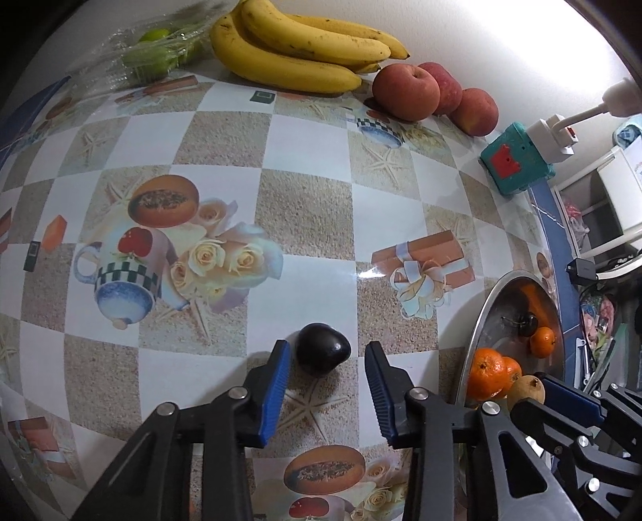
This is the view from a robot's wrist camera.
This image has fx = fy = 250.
point (189, 221) depth - 133 mm.
point (222, 415)/point (167, 253) closer to camera - Point (222, 415).
sensor-to-point (383, 130) distance - 205 mm.
lens-to-point (116, 288) distance - 110 mm.
